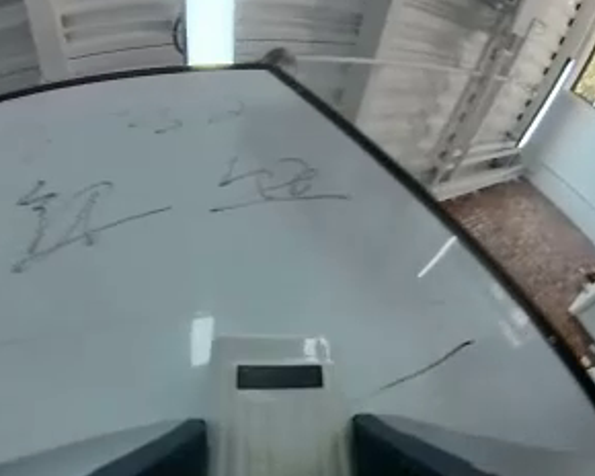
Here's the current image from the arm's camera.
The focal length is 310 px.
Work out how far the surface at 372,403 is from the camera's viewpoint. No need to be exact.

12 cm or so.

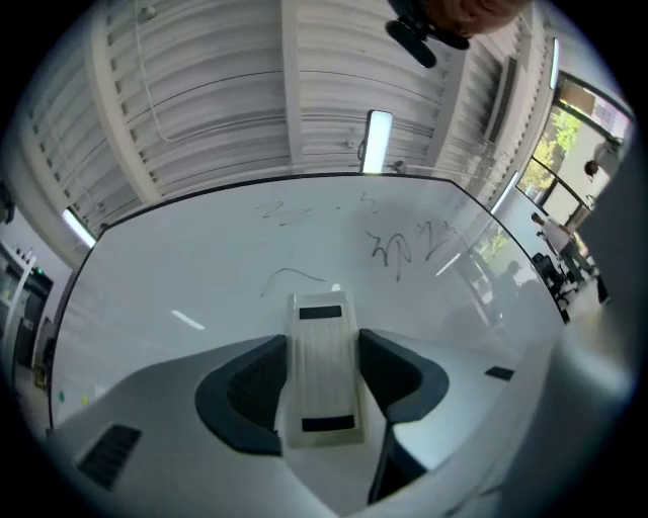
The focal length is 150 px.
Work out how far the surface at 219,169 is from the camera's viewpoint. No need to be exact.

120 cm or so.

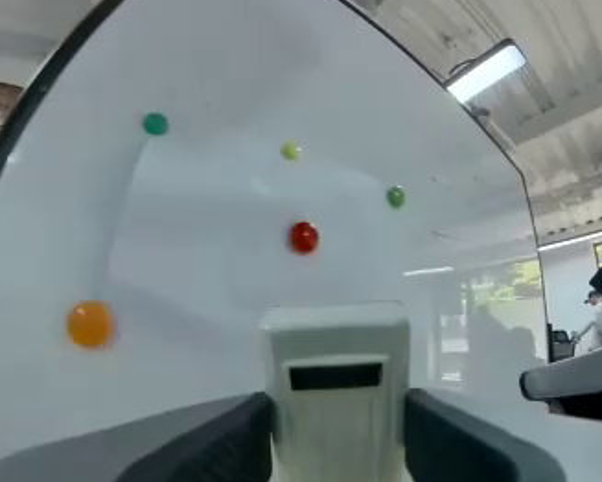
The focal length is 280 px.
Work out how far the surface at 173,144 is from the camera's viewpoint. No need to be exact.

24 cm or so.

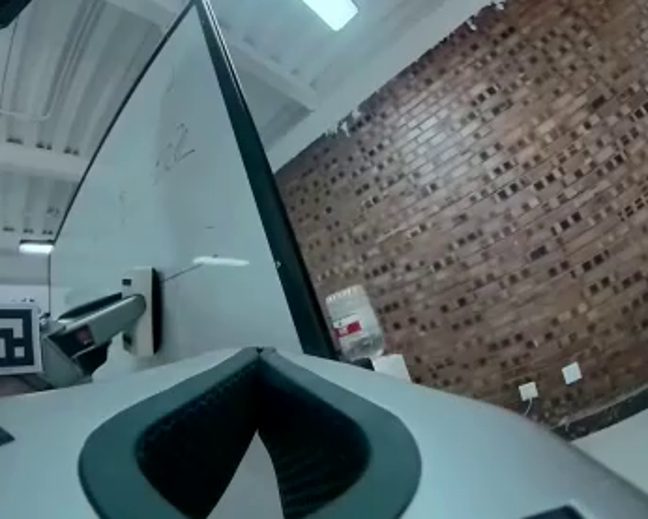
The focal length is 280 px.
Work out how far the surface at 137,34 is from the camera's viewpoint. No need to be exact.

108 cm or so.

